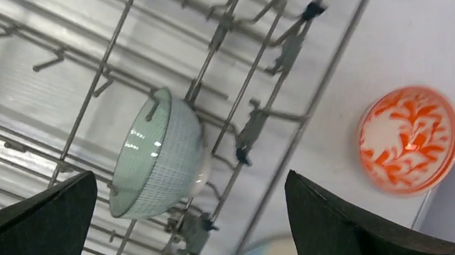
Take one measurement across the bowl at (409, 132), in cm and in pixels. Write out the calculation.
Actual size ≈ 11.6 cm
Edges: (409, 86), (409, 194)
Apparent size = 194 − 86 = 108 px
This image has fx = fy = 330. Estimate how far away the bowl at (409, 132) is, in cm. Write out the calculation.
Depth = focal length × actual size / apparent size = 330 × 11.6 / 108 = 35.4 cm
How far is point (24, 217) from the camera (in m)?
0.09
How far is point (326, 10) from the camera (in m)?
0.36
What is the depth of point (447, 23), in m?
0.39
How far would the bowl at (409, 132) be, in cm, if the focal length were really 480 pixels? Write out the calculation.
Depth = focal length × actual size / apparent size = 480 × 11.6 / 108 = 51.6 cm
